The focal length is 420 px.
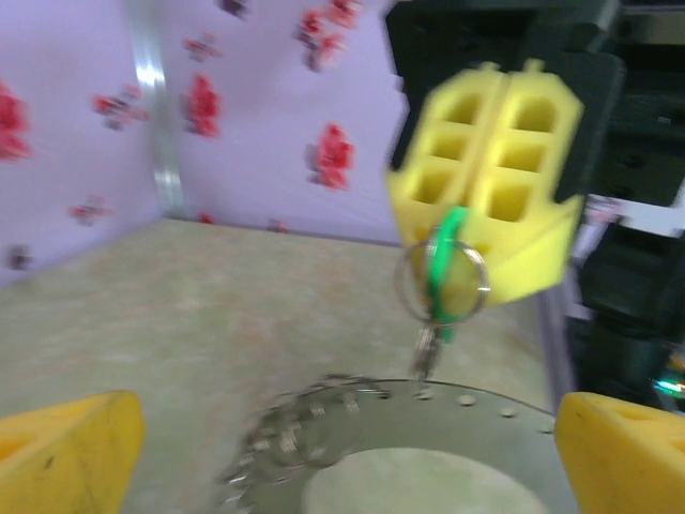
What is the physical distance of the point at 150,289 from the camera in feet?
1.90

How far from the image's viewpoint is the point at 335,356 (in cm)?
44.1

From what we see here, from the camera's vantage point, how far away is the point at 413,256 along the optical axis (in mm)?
112

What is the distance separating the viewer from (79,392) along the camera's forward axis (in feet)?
1.27

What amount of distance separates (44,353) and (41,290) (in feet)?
0.57

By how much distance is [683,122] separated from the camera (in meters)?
0.12

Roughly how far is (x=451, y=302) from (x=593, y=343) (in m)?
0.34

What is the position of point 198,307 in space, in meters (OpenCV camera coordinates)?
(-0.183, 0.065, 0.532)

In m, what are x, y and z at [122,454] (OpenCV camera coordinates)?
(-0.047, 0.042, 0.088)

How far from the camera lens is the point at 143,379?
406 mm

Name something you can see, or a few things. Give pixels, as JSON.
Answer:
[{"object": "keyring", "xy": [439, 278]}]

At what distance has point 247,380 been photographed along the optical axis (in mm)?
406

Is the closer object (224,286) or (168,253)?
(224,286)

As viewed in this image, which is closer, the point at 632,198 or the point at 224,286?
the point at 632,198

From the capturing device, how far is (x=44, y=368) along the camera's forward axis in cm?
42.1

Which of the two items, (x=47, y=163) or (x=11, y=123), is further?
(x=47, y=163)

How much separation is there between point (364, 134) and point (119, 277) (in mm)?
449
